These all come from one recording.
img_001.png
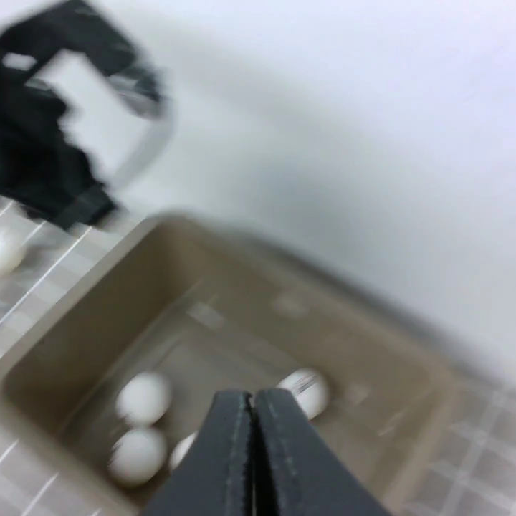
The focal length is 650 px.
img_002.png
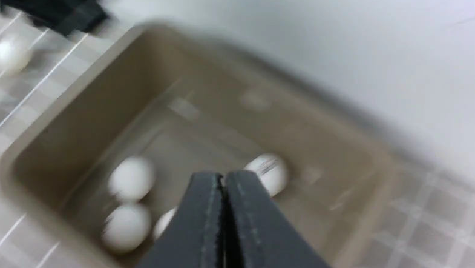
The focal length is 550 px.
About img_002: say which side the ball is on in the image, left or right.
left
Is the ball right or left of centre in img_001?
left
